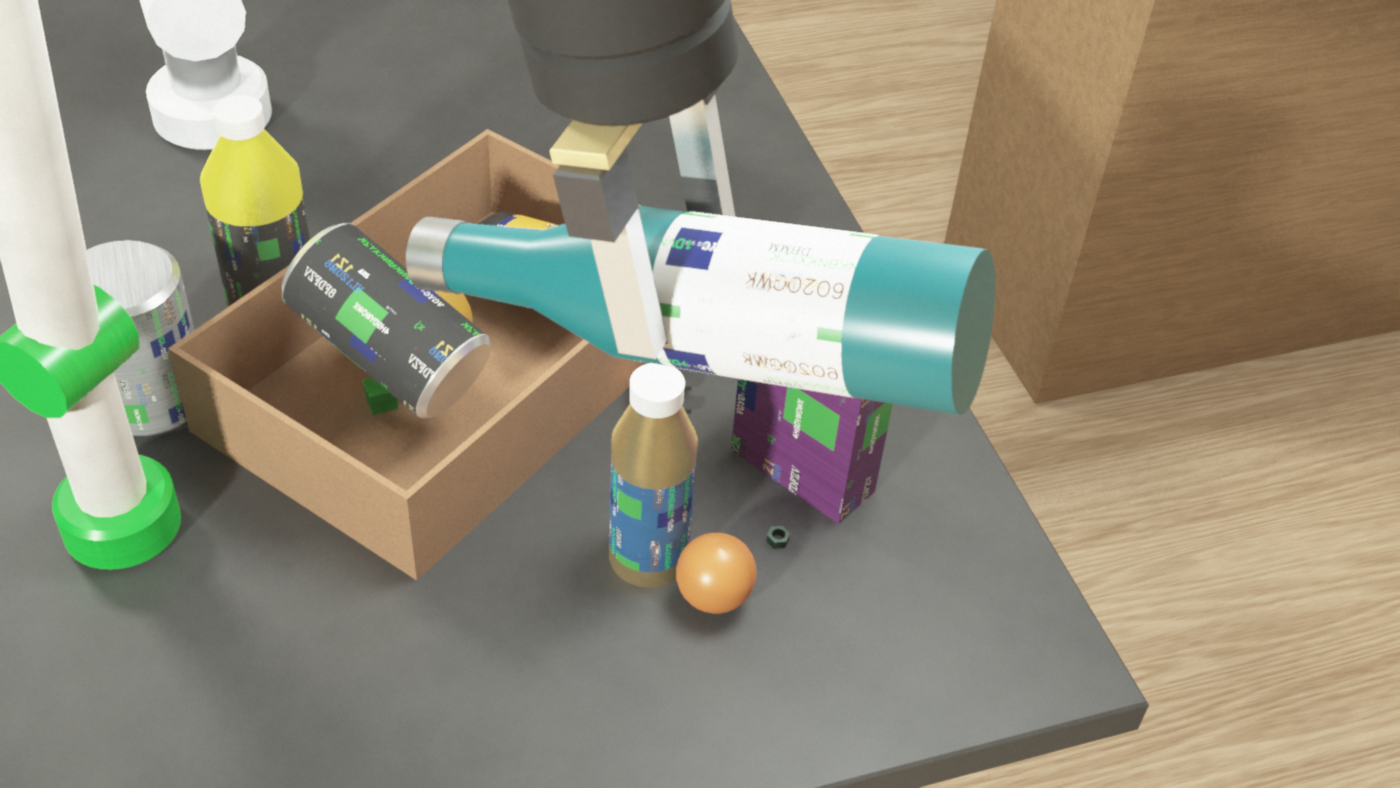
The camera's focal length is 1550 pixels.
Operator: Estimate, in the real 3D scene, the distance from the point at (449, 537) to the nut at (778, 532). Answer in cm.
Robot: roughly 20.5 centimetres
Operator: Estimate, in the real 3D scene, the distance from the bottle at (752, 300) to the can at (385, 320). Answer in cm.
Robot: roughly 43.7 centimetres
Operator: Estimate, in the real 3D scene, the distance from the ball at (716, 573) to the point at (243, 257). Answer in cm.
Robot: roughly 38.8 centimetres
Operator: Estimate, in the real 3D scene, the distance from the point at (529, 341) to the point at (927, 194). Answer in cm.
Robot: roughly 131.1 centimetres
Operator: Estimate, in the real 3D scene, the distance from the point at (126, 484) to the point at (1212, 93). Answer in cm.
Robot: roughly 124.9 centimetres
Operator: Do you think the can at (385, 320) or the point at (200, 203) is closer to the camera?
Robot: the can at (385, 320)
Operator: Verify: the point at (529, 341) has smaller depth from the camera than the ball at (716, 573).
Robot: no
